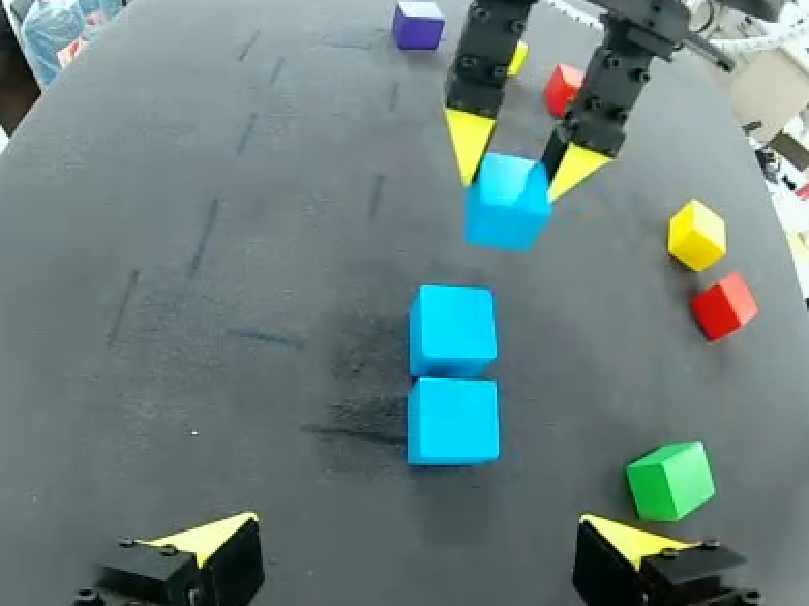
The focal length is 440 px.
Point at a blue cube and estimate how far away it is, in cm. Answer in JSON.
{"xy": [450, 410], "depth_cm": 16.1}
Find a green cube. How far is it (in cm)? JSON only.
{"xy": [671, 478], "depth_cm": 16.8}
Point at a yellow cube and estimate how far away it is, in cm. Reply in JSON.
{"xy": [698, 238], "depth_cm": 22.5}
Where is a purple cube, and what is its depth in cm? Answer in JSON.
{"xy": [418, 21], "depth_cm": 24.2}
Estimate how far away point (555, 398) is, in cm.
20.2
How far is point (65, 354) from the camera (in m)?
0.164
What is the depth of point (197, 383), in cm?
17.4
